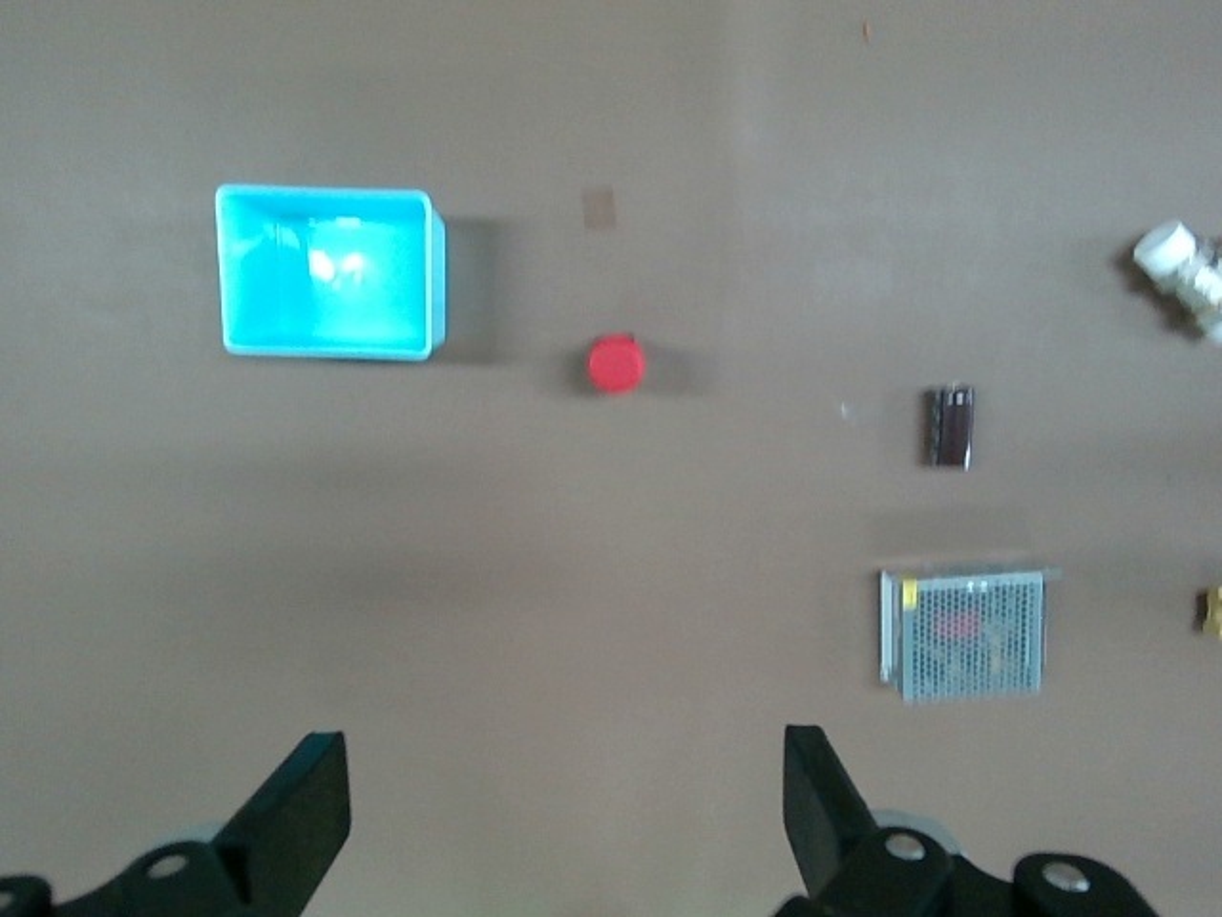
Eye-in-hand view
Question: Determine whether the red button at [617, 358] is narrower than 9 centimeters. Yes or no?
Answer: yes

Question: Checking: how far is the red button at [617, 358] from my camera right now, in centimeters?
Answer: 50.3 centimeters

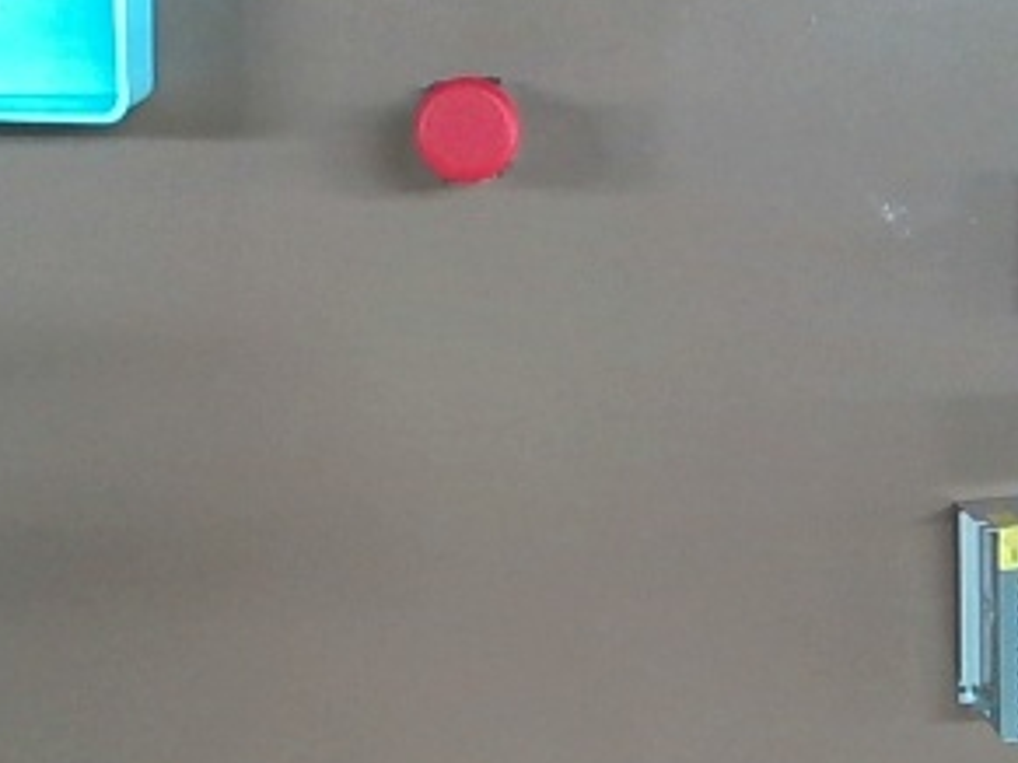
Question: Checking: how far is the red button at [467, 117] from my camera right now, in centimeters?
Answer: 50.0 centimeters

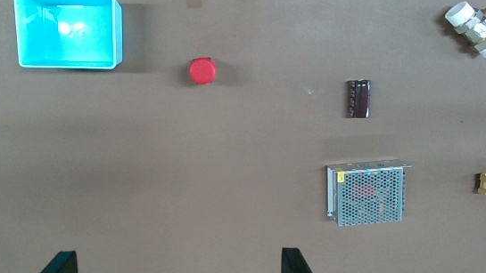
Question: Checking: how far is the red button at [201, 68] from my camera right now, in centimeters?
Answer: 50.2 centimeters

